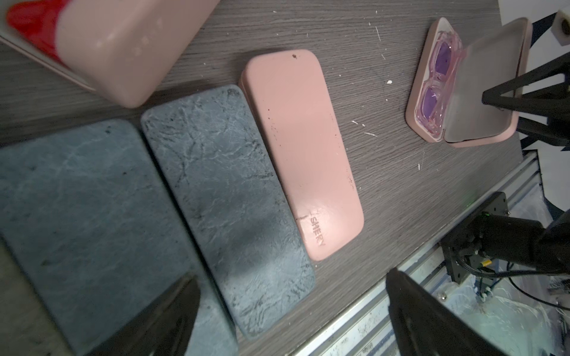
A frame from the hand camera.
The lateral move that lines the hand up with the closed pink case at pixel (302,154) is 1.0 cm to the right.
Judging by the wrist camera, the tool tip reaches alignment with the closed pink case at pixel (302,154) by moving up.
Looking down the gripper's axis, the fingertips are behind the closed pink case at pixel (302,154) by 8.5 cm.
